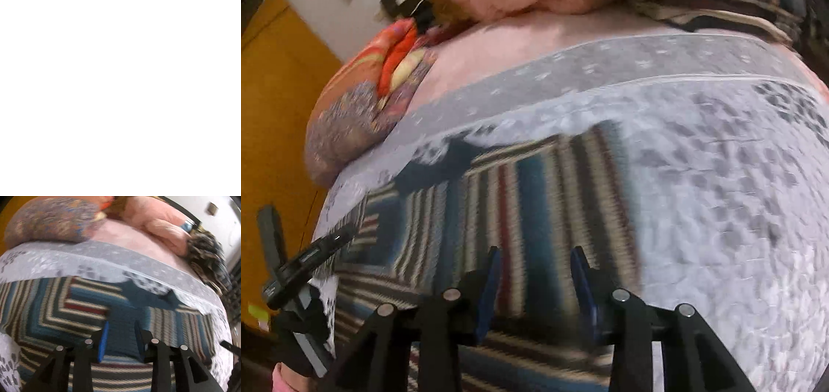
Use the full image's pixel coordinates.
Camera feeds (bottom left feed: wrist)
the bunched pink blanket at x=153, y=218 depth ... 57 centimetres
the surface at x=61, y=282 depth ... 20 centimetres
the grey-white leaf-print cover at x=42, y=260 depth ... 23 centimetres
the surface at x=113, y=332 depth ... 17 centimetres
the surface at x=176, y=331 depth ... 20 centimetres
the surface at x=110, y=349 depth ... 15 centimetres
